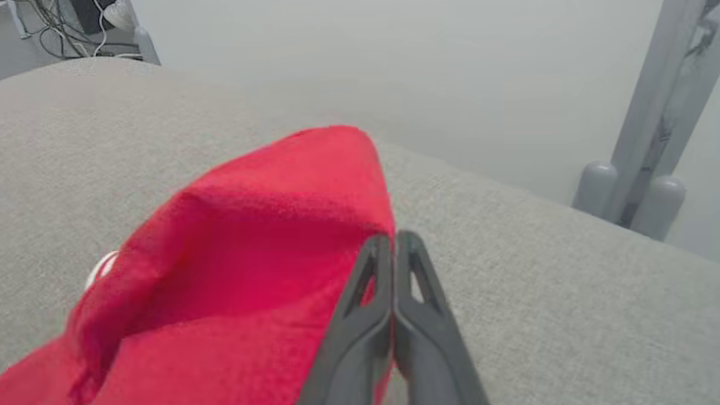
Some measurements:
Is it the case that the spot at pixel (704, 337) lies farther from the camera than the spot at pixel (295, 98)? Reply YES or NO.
NO
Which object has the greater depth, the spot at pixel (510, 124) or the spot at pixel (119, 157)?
the spot at pixel (510, 124)
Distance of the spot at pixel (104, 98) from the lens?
450 millimetres
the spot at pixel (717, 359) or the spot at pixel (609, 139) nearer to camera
the spot at pixel (717, 359)
